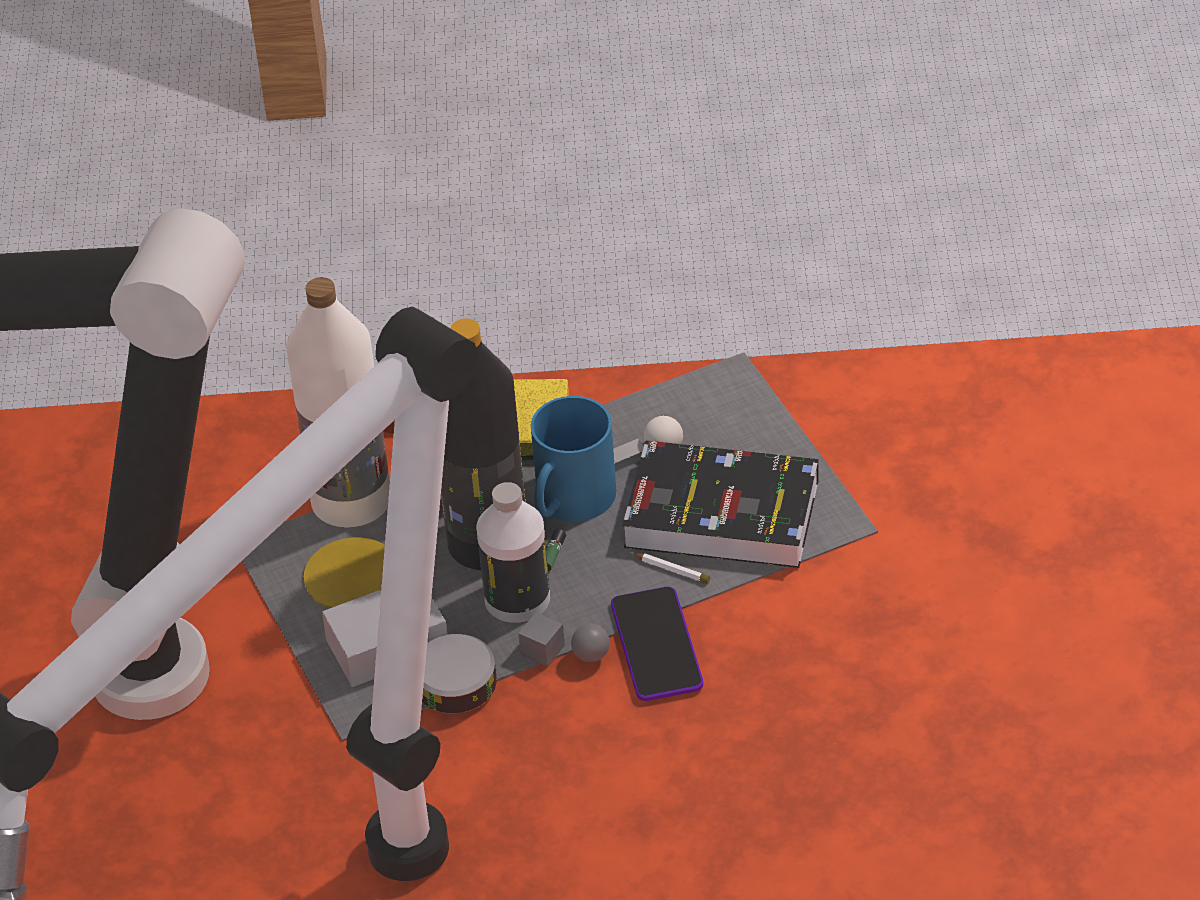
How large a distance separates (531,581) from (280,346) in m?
1.61

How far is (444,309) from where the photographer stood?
5.13 metres

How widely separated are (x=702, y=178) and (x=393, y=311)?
21.31 inches

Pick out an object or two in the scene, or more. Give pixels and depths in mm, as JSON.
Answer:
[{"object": "phone", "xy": [656, 643], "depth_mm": 3559}, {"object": "book", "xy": [721, 503], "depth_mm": 3659}]

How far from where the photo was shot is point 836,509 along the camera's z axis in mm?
3691

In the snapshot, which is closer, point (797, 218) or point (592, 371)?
point (592, 371)

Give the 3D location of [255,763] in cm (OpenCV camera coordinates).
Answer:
(-34.9, 31.7, 348.8)

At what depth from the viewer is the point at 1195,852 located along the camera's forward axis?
334.7 centimetres

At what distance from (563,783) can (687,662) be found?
7.61 inches

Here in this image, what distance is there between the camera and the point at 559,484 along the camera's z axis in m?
3.66

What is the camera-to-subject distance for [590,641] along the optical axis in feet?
11.58

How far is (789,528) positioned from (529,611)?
0.946 ft

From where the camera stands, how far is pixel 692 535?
3634mm

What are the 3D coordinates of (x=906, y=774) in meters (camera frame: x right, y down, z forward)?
(0.306, 0.324, 3.434)

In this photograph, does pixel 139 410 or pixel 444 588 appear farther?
pixel 444 588

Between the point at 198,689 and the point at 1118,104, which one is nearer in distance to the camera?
the point at 198,689

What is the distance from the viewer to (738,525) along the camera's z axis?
3.63 m

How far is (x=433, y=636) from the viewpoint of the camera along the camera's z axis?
3.55 metres
